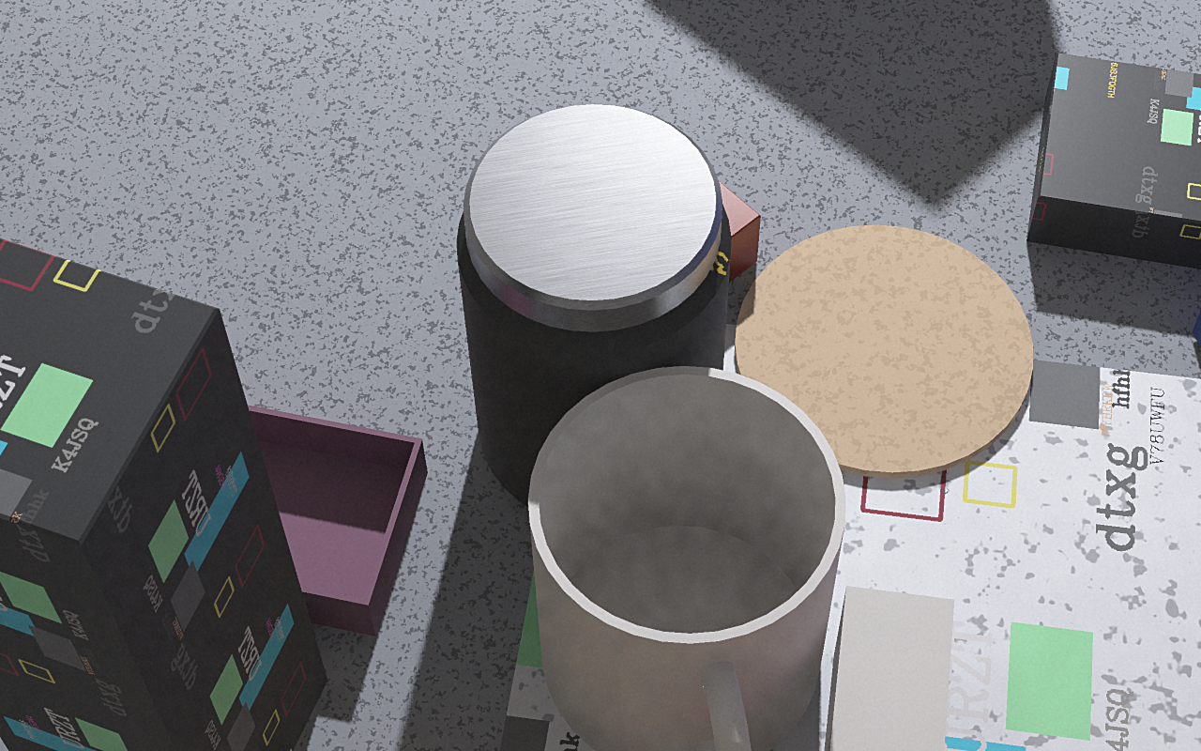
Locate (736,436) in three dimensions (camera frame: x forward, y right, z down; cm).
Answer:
(64.9, 4.2, 1.9)

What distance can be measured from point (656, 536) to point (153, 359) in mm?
248

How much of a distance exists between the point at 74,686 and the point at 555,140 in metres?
0.212

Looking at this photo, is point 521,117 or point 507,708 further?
point 521,117

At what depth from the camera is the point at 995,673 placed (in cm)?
67.7

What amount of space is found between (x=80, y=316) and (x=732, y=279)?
12.33 inches

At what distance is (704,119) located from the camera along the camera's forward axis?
805mm

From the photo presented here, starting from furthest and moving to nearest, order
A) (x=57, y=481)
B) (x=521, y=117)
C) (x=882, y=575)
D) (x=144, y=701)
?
(x=521, y=117)
(x=882, y=575)
(x=144, y=701)
(x=57, y=481)

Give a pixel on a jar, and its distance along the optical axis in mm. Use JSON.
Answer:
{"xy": [585, 268], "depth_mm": 607}

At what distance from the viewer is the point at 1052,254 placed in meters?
0.768

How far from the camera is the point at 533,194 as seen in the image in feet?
2.040

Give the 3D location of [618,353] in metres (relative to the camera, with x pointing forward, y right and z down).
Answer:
(0.615, 0.005, -0.006)

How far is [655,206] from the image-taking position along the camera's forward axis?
2.030 ft

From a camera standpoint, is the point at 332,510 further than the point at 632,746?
Yes

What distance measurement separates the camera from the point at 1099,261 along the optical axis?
0.766m

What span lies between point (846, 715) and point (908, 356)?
16.5cm

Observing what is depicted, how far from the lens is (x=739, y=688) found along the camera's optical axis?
0.609 metres

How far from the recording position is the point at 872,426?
28.48 inches
